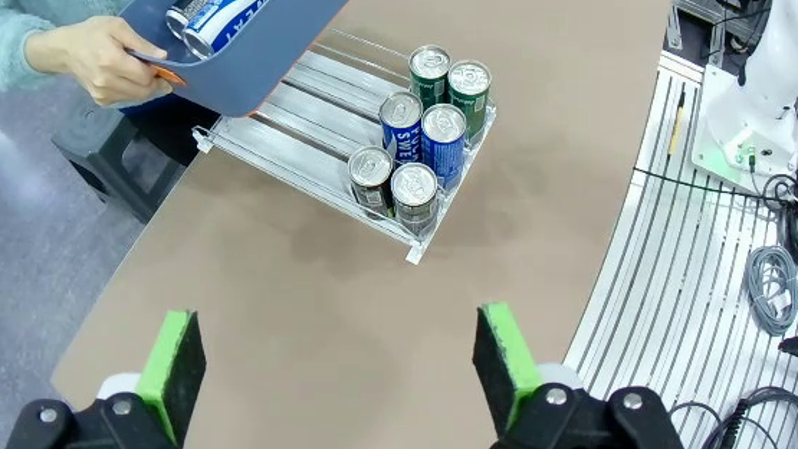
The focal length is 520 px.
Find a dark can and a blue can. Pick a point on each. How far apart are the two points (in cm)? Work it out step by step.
Dark can: at (368, 164), depth ≈ 58.8 cm
Blue can: at (445, 123), depth ≈ 57.8 cm
Gap across the image ≈ 9.9 cm
Depth gap = 58.8 - 57.8 = 1.0 cm
Total distance = sqrt(gap across the image^2 + depth gap^2) = sqrt(9.9^2 + 1.0^2) = 10.0 cm
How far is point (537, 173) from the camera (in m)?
0.683
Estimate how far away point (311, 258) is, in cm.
67.6
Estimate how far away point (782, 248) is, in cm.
66.9
